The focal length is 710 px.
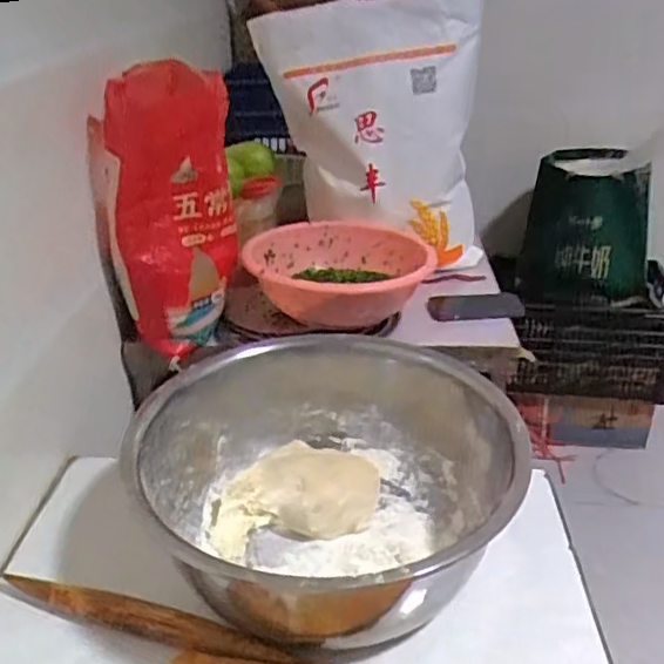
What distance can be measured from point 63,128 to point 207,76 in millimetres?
241

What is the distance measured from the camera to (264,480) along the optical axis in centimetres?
80.6

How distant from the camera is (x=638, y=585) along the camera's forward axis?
1805 millimetres

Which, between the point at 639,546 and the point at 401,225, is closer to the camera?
the point at 401,225

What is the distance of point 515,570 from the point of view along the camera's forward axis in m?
0.738

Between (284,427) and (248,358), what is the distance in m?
0.109

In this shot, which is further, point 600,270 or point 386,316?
point 600,270

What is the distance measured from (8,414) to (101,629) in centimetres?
52.5

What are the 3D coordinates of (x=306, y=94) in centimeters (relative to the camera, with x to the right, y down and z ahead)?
(-4.3, -41.0, 121.9)

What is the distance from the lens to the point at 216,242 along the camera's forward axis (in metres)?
1.091

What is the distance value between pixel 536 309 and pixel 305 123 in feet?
3.186

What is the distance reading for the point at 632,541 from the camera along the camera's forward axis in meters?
1.832

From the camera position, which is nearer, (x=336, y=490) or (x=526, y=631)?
(x=526, y=631)

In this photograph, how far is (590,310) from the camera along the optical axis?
6.651 ft

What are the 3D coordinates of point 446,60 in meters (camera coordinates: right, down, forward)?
(0.196, -0.466, 1.212)

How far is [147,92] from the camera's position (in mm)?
1048

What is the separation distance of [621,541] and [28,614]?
5.149ft

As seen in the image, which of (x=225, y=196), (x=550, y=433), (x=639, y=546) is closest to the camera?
(x=225, y=196)

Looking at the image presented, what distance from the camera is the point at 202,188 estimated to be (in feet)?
3.420

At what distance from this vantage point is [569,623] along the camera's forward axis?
0.677 meters

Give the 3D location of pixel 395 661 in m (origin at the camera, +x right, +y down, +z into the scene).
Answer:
(0.057, 0.294, 0.633)

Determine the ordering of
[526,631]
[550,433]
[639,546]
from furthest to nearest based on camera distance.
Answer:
1. [550,433]
2. [639,546]
3. [526,631]

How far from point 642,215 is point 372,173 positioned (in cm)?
90.7
